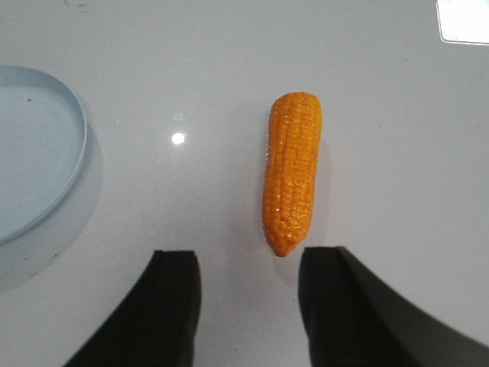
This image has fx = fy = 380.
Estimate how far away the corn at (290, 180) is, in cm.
30.6
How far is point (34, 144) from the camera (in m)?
0.346
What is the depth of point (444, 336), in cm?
7.2
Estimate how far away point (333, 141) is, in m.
0.340
